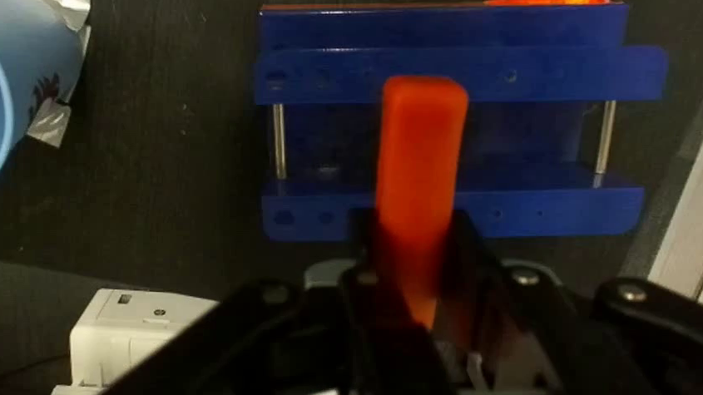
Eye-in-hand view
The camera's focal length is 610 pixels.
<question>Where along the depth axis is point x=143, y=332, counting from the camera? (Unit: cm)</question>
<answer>129.4 cm</answer>
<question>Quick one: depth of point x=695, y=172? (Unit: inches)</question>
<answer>55.7 in</answer>
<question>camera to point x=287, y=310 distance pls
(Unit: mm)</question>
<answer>116 mm</answer>
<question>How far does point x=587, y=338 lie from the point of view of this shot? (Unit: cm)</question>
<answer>10.4 cm</answer>
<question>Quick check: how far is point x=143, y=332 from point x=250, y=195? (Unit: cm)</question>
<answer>100.4 cm</answer>
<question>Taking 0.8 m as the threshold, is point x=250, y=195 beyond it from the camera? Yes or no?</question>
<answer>no</answer>
